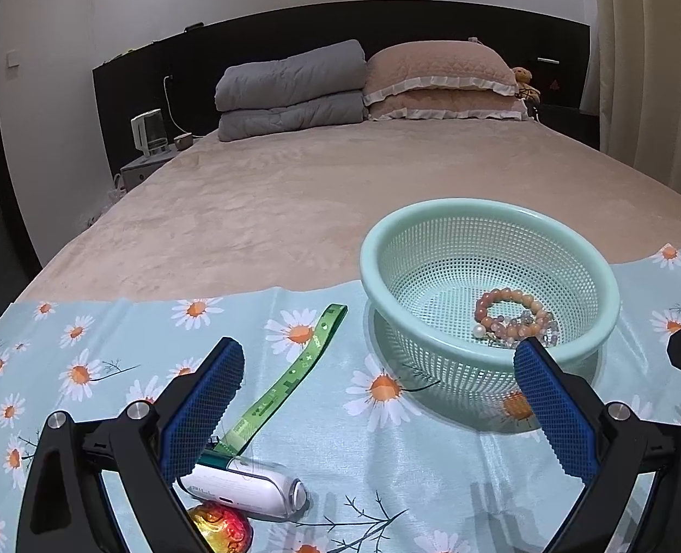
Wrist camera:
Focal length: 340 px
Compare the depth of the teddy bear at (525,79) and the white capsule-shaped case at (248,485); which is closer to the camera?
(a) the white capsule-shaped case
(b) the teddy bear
(a) the white capsule-shaped case
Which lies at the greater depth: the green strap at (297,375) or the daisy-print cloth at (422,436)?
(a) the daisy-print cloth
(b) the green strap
(b) the green strap
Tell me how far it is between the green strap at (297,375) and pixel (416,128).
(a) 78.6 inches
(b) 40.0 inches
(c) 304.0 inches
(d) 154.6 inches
(b) 40.0 inches
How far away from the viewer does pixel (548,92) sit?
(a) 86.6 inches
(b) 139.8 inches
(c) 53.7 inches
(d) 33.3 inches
(c) 53.7 inches
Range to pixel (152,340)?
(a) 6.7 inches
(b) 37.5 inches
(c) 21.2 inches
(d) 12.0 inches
(d) 12.0 inches
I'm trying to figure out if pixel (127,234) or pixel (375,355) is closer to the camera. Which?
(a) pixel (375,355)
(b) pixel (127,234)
(a) pixel (375,355)
